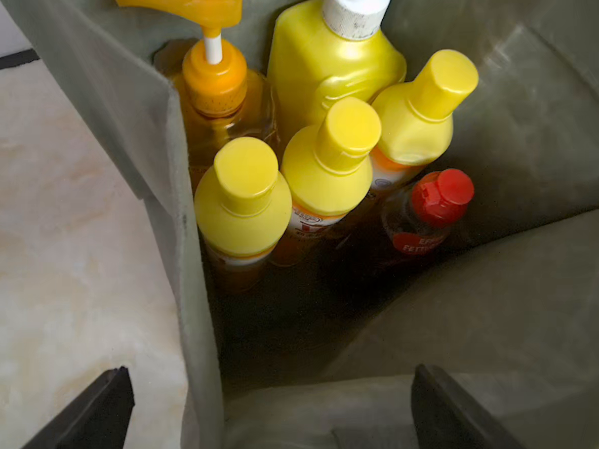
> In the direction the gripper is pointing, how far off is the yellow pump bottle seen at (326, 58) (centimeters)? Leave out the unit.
15.0
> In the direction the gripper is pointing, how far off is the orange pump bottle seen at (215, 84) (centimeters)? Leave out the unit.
11.9
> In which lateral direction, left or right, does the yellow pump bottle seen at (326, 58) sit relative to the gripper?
right
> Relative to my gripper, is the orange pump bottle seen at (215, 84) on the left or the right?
left
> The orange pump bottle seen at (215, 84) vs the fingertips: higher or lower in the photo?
higher
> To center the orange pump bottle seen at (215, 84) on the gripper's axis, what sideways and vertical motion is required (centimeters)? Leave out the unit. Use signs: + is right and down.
-2.7, -5.8
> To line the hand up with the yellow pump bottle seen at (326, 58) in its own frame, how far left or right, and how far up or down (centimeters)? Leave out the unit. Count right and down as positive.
3.4, -6.6
